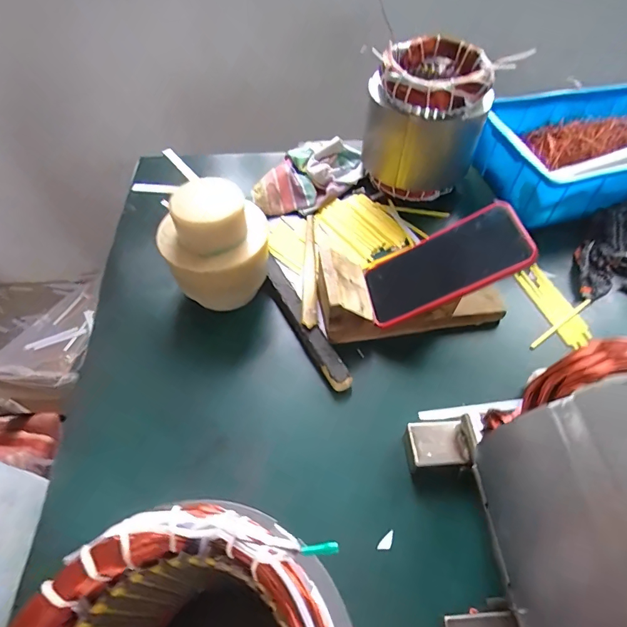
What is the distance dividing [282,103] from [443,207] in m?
0.74

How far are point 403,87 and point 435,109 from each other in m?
0.04

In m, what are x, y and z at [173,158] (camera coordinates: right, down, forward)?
(-0.218, -0.240, 0.642)

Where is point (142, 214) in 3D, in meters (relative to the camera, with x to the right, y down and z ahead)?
(-0.235, -0.135, 0.568)

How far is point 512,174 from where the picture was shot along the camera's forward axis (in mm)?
582

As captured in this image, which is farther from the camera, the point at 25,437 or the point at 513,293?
the point at 25,437

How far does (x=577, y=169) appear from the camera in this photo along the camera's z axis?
576 mm

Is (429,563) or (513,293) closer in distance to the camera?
(429,563)

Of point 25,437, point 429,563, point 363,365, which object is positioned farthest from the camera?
point 25,437

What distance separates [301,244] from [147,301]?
20.0 centimetres

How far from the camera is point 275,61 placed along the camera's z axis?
3.459 ft

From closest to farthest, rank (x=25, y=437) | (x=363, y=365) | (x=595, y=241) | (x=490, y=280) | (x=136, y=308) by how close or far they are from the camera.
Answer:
(x=490, y=280), (x=363, y=365), (x=136, y=308), (x=595, y=241), (x=25, y=437)

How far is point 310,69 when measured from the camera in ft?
3.19

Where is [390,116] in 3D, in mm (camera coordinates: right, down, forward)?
(115, -295, 618)

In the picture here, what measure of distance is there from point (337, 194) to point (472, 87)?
0.687 ft

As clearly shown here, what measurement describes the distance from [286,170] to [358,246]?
152 millimetres

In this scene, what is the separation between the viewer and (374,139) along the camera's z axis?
684mm

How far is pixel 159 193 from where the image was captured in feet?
1.93

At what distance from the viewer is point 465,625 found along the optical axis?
0.29 m

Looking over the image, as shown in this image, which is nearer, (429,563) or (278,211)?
(429,563)

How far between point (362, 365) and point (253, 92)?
3.368 feet

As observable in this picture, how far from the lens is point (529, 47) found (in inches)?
19.03

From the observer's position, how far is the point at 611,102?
2.302 ft
